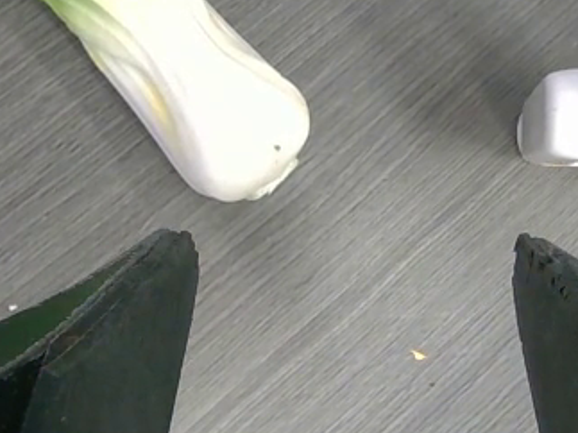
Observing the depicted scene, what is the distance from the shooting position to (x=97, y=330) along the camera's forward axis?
3.87 inches

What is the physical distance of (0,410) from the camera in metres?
0.074

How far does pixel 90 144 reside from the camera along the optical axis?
11.56 inches

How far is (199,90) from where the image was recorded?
245 mm

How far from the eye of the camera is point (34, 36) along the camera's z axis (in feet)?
0.946

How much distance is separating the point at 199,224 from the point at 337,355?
8.2 cm

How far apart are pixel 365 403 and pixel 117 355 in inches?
8.86

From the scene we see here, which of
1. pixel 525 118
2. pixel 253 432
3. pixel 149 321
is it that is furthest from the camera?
pixel 253 432

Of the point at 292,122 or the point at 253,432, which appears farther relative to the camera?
the point at 253,432

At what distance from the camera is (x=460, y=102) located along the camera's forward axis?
1.018 feet

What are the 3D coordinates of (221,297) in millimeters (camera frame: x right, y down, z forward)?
(-28, 34, 304)

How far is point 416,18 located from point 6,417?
0.268 metres

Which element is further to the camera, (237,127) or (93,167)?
(93,167)

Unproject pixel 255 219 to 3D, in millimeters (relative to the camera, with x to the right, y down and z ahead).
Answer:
(-14, 1, 303)

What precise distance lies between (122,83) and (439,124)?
0.452 ft

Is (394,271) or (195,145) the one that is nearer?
(195,145)

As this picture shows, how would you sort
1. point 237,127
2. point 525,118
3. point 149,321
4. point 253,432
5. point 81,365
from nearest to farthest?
point 81,365, point 149,321, point 237,127, point 525,118, point 253,432

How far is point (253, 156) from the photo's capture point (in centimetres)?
24.8

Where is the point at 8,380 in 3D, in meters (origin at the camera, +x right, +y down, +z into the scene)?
(-0.029, 0.017, 0.078)

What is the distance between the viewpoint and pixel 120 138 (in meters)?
0.295

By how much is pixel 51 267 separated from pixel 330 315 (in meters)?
0.116

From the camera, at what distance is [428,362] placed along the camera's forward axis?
1.039 feet

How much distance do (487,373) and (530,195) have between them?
0.275 ft
